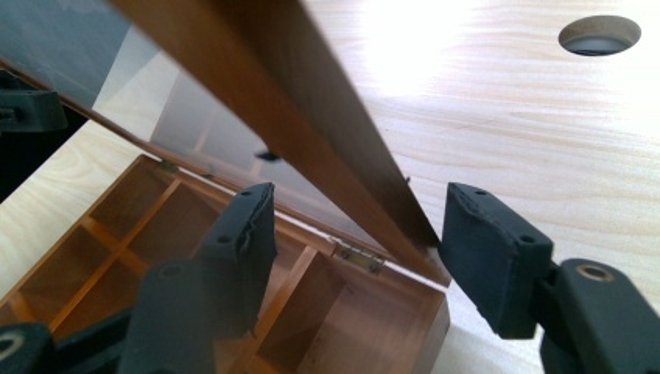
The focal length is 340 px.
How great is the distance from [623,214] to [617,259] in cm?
2.8

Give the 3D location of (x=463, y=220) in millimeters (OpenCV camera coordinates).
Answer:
(34, 9, 87)

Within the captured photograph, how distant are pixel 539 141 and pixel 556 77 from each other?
6.3cm

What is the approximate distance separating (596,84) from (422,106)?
0.118 metres

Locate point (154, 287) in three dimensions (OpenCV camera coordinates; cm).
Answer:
(-3.2, 1.9, 6.2)

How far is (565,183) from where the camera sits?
202mm

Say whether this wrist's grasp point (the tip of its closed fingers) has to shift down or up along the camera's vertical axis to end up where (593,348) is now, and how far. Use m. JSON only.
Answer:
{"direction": "down", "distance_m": 0.018}

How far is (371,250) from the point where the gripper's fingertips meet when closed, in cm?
5.9

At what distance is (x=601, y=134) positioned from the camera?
21.2cm

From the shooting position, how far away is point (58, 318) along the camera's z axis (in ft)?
0.666

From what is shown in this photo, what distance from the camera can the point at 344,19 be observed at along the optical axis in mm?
395

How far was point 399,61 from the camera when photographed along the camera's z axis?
31.8 cm

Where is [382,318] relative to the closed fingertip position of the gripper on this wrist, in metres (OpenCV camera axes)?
(0.021, 0.068, 0.078)

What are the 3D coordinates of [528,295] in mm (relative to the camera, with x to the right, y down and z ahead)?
(42, 23, 72)

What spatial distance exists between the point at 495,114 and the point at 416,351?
0.610ft

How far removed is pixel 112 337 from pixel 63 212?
38.9 cm

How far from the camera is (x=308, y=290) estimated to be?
17.6cm

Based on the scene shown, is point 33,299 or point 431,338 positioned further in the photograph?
point 33,299

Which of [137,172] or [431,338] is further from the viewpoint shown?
[137,172]

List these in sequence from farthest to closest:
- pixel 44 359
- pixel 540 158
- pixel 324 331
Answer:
pixel 540 158 > pixel 324 331 > pixel 44 359

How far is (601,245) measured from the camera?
0.583 ft

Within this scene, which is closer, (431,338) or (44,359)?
(44,359)

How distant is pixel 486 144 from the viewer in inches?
9.29

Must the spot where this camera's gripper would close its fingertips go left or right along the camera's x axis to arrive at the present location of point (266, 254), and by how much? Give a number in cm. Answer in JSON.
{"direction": "left", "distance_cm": 2.5}

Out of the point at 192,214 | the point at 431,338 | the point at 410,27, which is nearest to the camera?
the point at 431,338

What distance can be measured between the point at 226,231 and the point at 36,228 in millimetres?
412

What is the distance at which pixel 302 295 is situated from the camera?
0.566 ft
